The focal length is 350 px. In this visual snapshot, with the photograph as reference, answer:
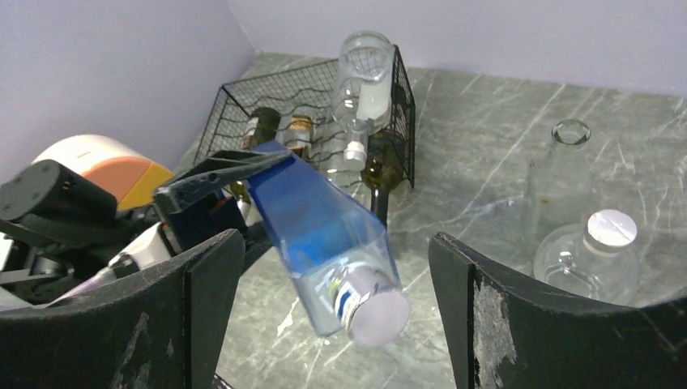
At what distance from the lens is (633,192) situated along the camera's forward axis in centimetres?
49.8

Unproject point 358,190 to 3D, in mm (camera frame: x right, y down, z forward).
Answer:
(16, -4, 660)

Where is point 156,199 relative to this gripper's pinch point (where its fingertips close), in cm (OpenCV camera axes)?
(-14.7, -1.3, 12.7)

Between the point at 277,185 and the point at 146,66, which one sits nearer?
the point at 277,185

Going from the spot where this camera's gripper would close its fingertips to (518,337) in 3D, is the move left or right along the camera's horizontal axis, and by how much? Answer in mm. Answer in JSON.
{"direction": "right", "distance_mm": 39}

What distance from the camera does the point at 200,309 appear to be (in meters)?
0.106

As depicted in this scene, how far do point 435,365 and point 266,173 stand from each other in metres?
0.357

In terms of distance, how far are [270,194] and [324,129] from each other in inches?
19.59

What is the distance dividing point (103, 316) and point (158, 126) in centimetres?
91.7

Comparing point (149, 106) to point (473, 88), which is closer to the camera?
point (473, 88)

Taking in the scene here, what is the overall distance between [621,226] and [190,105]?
93.2 centimetres

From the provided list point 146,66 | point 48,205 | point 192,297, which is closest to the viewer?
point 192,297

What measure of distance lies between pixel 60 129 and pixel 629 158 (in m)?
1.016

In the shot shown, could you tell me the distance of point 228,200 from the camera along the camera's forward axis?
32.5 cm

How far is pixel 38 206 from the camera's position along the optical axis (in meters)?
0.262

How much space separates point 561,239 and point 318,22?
2.246 feet

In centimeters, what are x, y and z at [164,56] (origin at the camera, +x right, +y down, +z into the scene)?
(-43.9, -32.2, 82.3)

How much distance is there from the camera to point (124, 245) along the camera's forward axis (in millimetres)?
315

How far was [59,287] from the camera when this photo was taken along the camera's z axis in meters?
0.308

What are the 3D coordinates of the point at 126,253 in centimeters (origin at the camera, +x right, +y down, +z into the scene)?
(-16.6, 4.5, 26.0)

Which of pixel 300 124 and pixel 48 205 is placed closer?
pixel 48 205

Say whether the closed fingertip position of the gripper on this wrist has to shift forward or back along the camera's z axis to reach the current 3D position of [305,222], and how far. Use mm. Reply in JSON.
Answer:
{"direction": "forward", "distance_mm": 98}

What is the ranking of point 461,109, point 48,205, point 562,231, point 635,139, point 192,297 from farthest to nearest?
point 461,109, point 635,139, point 562,231, point 48,205, point 192,297

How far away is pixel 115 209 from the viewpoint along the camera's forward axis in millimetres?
313

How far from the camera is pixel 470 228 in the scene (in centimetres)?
55.4

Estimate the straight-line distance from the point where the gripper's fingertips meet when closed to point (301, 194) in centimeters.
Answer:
13.2

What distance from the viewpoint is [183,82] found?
0.879 meters
